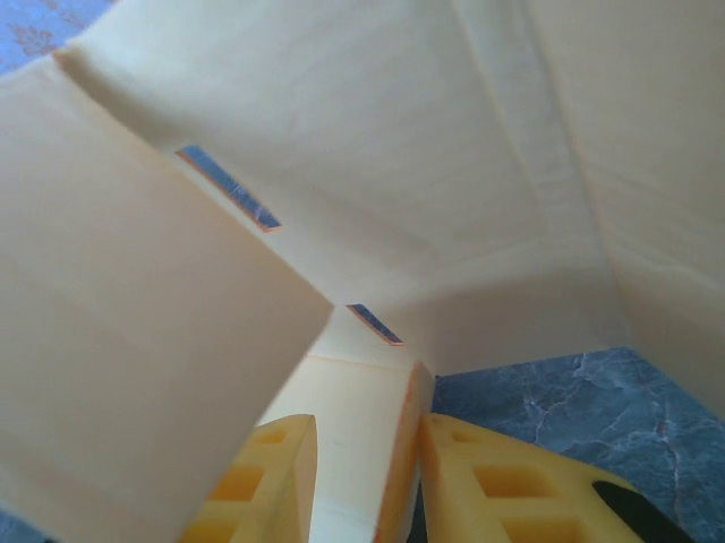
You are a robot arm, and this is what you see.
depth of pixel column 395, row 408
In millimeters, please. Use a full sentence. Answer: The camera's distance to pixel column 395, row 408 comes out to 119 mm.
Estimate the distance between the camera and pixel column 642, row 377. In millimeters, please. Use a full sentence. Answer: The camera's distance to pixel column 642, row 377 comes out to 121 mm.
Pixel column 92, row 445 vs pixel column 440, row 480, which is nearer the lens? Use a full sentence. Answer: Between pixel column 92, row 445 and pixel column 440, row 480, the one more in the foreground is pixel column 92, row 445.
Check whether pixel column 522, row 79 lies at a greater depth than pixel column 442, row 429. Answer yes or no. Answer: no
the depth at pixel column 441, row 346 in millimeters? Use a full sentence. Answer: The depth of pixel column 441, row 346 is 106 mm.
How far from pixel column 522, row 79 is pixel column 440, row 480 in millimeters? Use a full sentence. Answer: The straight-line distance between pixel column 440, row 480 and pixel column 522, row 79 is 60 mm.
